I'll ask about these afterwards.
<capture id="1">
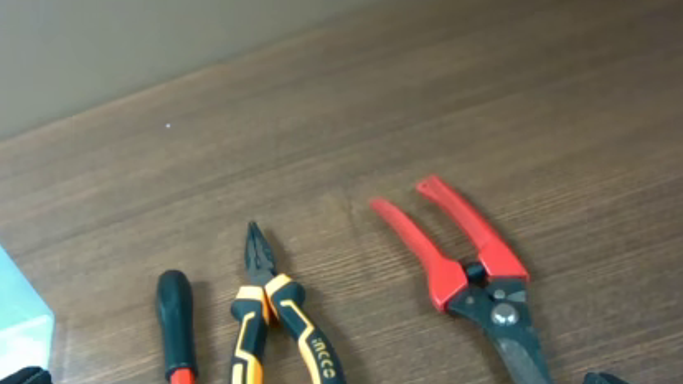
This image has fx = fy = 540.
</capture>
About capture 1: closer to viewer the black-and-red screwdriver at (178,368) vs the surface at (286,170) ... black-and-red screwdriver at (178,368)
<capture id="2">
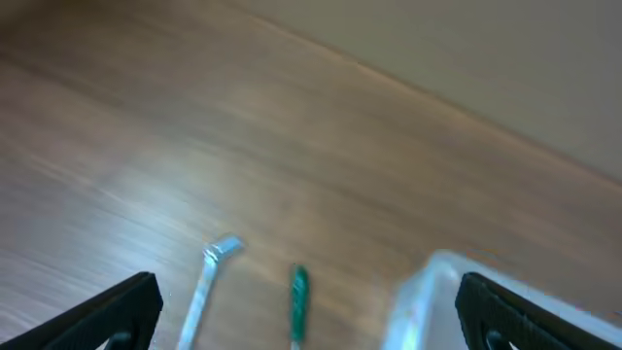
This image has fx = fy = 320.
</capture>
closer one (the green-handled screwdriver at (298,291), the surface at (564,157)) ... green-handled screwdriver at (298,291)
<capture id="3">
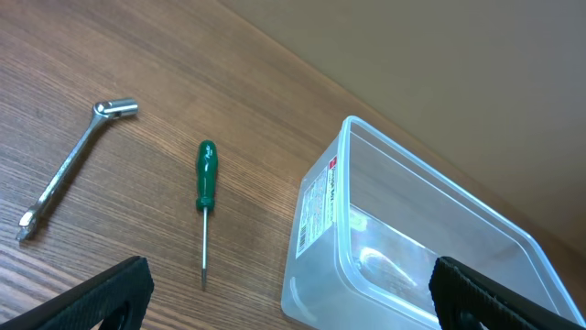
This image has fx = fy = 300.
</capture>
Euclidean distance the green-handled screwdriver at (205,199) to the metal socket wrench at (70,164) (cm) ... 9.8
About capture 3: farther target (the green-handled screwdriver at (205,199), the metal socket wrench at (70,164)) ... green-handled screwdriver
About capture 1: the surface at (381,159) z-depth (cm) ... 39.5
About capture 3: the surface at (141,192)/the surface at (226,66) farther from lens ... surface at (226,66)
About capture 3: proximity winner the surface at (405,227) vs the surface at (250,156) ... surface at (250,156)
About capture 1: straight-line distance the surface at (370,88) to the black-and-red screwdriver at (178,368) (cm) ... 29.4
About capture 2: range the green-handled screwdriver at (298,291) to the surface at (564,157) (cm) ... 49.2
